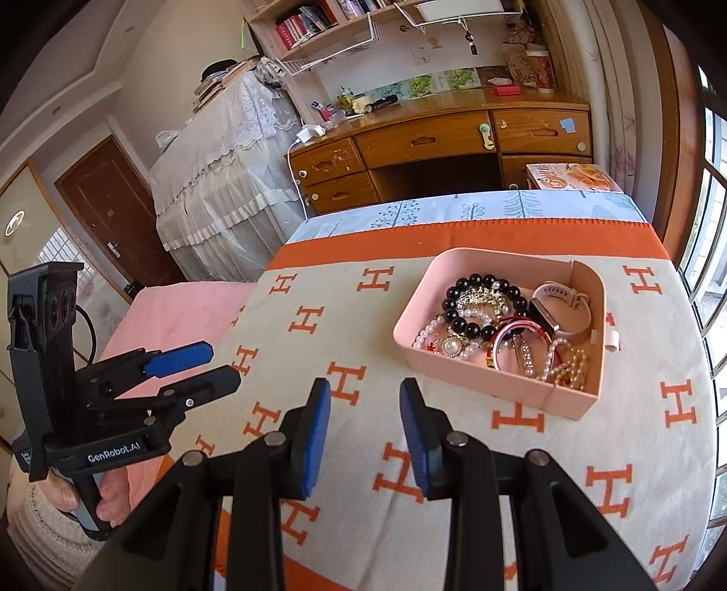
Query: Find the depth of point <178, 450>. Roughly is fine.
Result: 12 inches
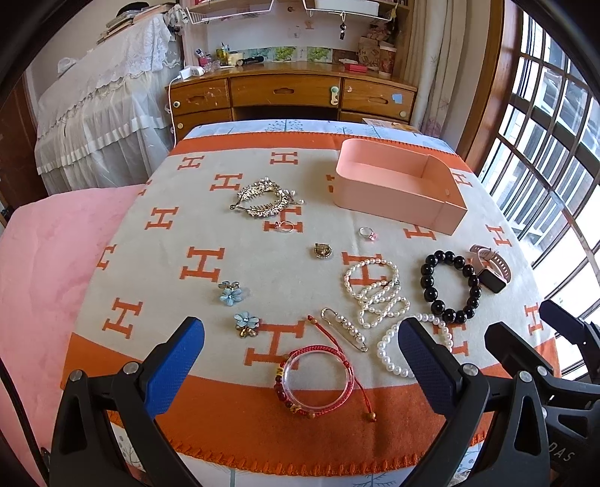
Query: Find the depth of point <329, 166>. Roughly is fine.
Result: 14 inches
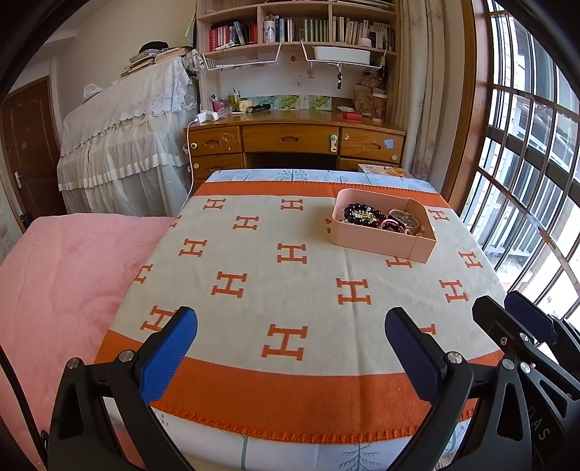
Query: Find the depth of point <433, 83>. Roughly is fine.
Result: 26 inches
